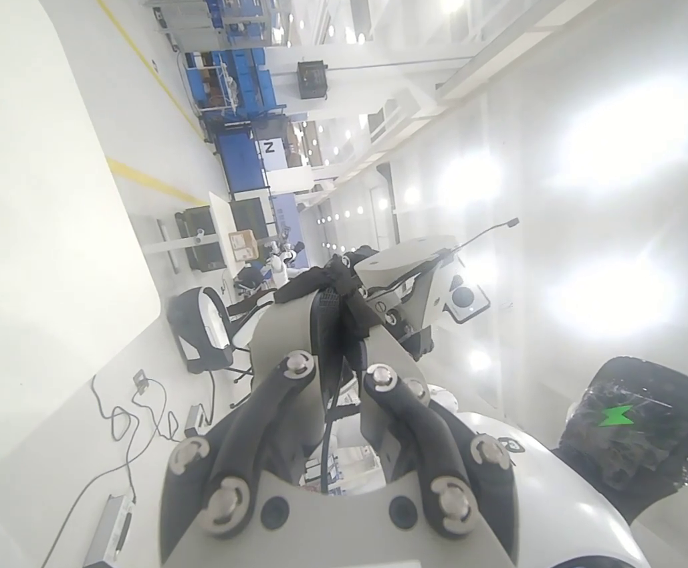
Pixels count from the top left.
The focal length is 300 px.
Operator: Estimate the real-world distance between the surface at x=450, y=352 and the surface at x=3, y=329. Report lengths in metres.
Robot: 6.25 m
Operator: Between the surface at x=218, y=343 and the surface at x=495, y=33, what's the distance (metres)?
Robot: 5.38 m
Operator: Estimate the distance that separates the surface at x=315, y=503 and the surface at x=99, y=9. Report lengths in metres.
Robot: 4.00 m
